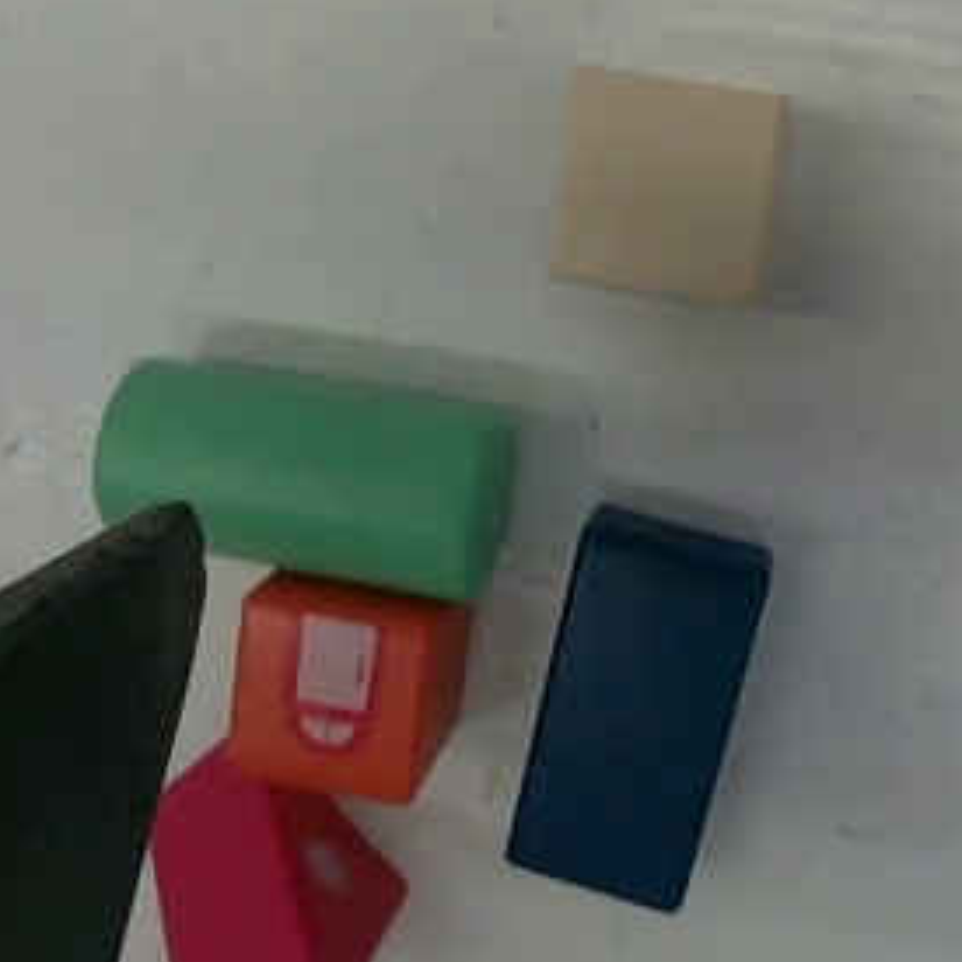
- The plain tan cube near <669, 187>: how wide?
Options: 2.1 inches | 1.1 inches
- 1.1 inches
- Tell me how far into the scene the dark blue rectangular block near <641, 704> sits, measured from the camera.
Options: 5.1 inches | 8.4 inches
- 8.4 inches
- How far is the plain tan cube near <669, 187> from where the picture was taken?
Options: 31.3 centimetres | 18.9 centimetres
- 18.9 centimetres
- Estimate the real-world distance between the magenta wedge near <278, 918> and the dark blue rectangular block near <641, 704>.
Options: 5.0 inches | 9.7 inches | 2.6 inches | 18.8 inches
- 2.6 inches
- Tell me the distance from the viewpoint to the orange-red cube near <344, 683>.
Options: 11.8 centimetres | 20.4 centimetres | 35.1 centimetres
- 20.4 centimetres
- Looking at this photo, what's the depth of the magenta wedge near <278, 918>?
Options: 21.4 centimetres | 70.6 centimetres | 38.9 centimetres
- 21.4 centimetres
